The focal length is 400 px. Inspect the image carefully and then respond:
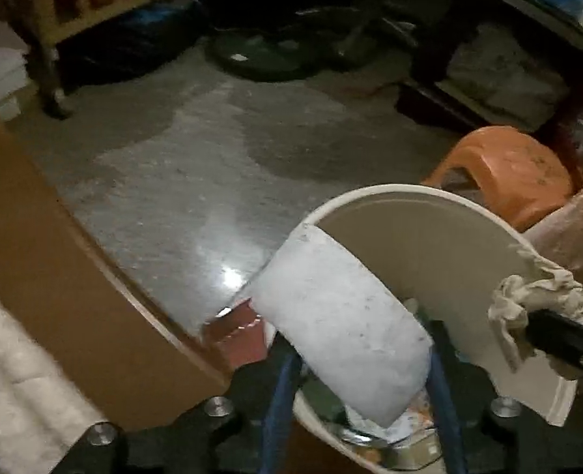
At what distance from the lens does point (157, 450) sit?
0.074 meters

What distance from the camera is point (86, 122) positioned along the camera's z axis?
2.906ft

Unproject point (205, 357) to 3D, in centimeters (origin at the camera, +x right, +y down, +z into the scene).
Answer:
(-4.1, 5.6, 18.0)

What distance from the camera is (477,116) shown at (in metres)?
0.857

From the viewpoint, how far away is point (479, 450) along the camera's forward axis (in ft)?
0.212

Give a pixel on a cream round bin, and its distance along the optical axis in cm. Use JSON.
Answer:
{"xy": [419, 196], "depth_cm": 35.8}

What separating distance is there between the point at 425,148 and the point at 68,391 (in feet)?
3.128

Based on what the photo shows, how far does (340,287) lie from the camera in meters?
0.110

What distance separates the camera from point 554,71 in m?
0.689

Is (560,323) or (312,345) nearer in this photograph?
(312,345)

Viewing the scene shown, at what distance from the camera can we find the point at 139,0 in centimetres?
85.4

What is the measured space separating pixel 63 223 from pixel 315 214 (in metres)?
0.193

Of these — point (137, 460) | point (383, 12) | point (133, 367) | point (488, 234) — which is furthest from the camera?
point (383, 12)

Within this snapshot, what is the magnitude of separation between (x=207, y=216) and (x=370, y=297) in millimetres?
699

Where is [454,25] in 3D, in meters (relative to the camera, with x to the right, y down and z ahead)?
(0.360, -0.497, 0.787)

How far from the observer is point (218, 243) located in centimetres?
74.7

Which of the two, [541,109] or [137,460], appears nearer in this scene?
[137,460]

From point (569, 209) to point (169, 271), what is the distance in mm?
634
